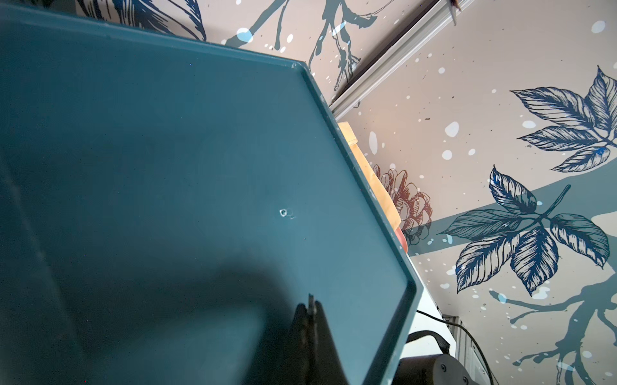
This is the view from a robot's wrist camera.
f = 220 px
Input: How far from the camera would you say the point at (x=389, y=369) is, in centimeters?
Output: It's 11.6 centimeters away.
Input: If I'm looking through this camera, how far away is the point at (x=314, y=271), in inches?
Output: 4.4 inches.
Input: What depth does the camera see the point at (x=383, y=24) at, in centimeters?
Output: I'd say 48.7 centimeters.
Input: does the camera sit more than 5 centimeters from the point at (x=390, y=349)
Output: Yes
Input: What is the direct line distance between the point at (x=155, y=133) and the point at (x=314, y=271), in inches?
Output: I'd say 3.7 inches.
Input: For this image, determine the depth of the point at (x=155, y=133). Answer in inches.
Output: 3.5 inches from the camera.
